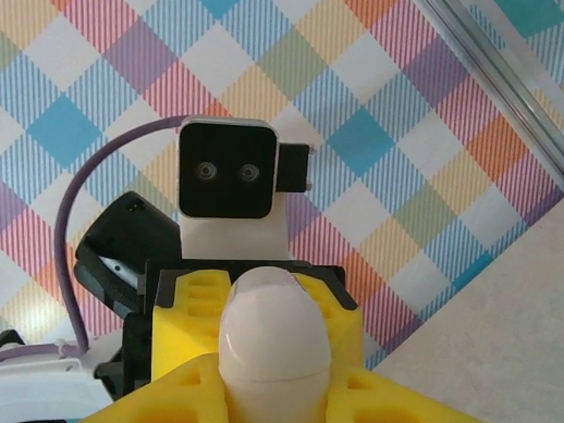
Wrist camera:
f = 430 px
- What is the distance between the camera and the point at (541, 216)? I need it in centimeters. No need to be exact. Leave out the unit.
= 79
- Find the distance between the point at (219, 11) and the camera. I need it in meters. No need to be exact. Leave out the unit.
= 0.70
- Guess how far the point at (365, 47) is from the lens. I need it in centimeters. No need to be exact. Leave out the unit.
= 73
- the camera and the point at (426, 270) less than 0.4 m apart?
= no
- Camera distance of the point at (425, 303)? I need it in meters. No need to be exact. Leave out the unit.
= 0.79
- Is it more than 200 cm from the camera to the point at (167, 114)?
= no
